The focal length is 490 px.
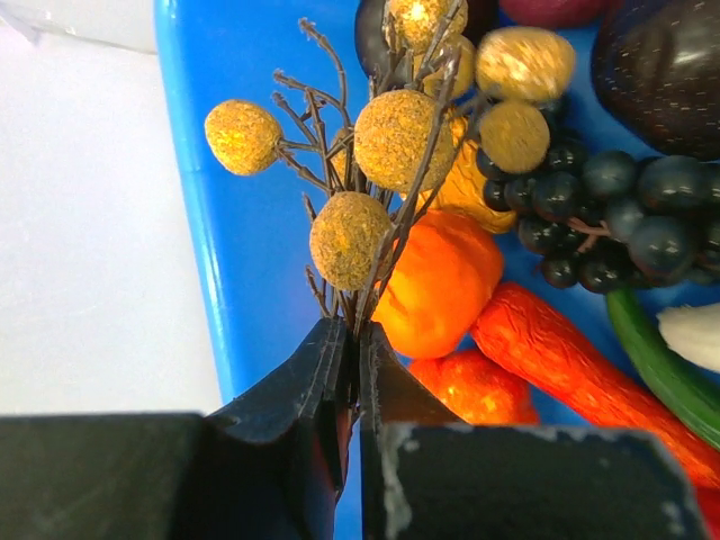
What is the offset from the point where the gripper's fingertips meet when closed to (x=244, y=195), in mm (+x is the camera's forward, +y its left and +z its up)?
(74, 51, 52)

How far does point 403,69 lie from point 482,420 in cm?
15.1

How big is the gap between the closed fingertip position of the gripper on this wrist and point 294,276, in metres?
0.09

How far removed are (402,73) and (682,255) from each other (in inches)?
3.80

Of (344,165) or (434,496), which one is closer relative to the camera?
(434,496)

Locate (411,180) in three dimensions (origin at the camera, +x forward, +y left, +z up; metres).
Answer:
(0.111, -0.012, 0.020)

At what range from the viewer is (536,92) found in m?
0.14

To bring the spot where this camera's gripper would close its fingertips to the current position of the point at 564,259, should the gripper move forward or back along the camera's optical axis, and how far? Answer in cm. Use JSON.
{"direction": "forward", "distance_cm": 4.9}

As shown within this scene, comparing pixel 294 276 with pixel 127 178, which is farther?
pixel 127 178

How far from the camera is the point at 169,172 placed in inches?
15.74

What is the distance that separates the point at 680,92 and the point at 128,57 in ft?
1.27

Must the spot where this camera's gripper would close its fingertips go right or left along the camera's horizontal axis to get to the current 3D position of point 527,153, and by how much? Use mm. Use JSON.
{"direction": "right", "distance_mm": 53}

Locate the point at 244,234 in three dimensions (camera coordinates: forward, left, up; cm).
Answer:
(22.2, 5.2, 1.6)

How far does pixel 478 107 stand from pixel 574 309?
0.370 feet

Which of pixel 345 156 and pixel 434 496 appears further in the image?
pixel 345 156

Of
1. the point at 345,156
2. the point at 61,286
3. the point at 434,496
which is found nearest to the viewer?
the point at 434,496

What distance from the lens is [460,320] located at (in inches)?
8.16

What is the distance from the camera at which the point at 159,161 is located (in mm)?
395

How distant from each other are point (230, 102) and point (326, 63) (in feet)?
0.39

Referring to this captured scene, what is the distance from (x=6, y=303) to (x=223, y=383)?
0.637 feet

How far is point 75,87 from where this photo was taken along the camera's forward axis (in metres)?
0.36

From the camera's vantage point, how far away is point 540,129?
14.8 centimetres

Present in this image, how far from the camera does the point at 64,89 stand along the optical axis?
354 millimetres

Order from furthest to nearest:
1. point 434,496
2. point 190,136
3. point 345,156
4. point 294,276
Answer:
point 294,276 > point 190,136 > point 345,156 > point 434,496

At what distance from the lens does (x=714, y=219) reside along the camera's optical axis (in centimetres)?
14.2

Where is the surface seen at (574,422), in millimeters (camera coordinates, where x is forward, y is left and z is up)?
(218, -98, -69)

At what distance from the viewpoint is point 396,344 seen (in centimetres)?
21.8
